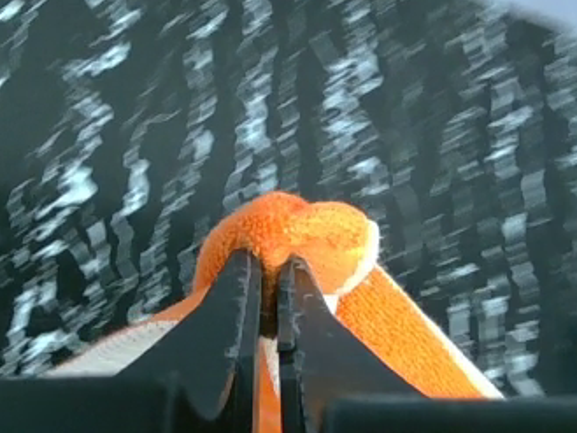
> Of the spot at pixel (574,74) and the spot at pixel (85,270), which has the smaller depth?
spot at pixel (85,270)
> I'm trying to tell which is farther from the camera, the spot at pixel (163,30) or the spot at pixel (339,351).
spot at pixel (163,30)
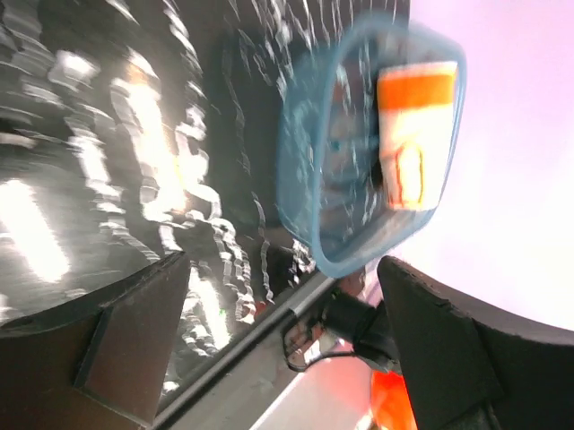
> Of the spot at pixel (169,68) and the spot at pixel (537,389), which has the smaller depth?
spot at pixel (537,389)
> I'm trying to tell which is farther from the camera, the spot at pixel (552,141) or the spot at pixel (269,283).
spot at pixel (552,141)
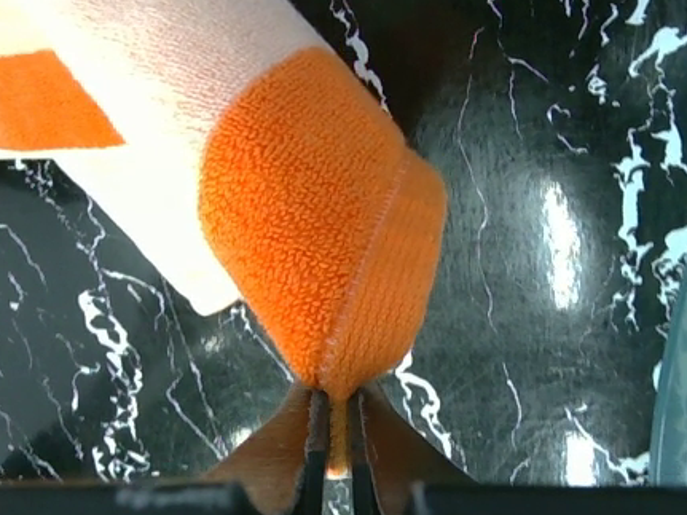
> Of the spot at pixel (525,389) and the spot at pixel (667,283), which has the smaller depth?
spot at pixel (667,283)
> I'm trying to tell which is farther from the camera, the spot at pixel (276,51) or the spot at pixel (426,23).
spot at pixel (426,23)
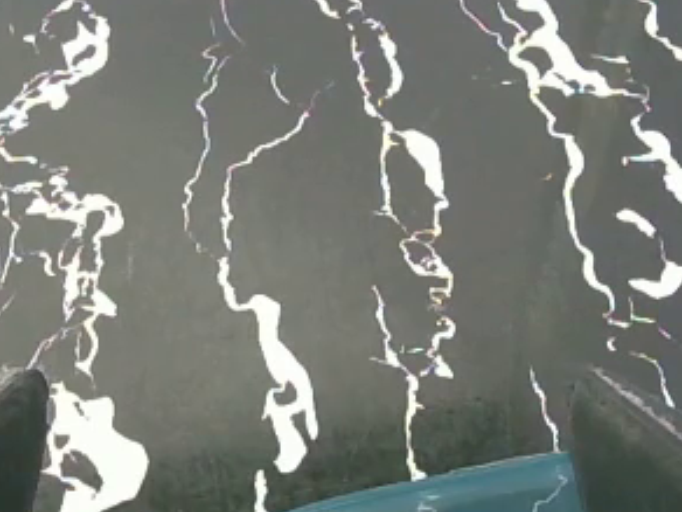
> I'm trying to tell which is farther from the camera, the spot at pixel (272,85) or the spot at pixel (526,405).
spot at pixel (272,85)
